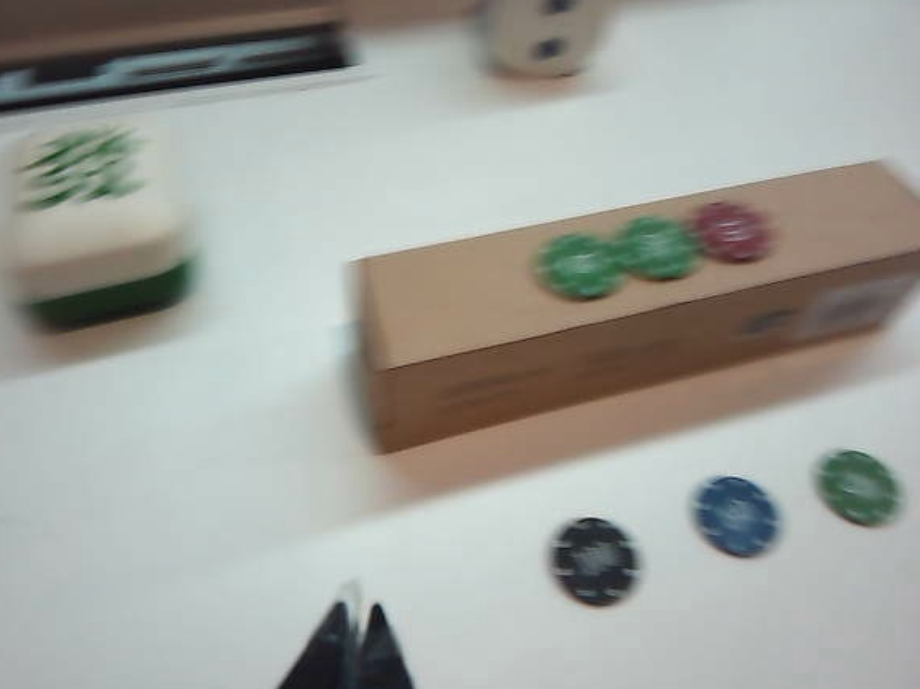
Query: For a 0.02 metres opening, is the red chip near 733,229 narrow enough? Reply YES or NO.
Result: NO
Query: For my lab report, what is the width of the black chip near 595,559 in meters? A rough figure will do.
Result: 0.04 metres
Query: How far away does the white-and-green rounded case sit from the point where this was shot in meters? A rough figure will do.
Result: 0.34 metres
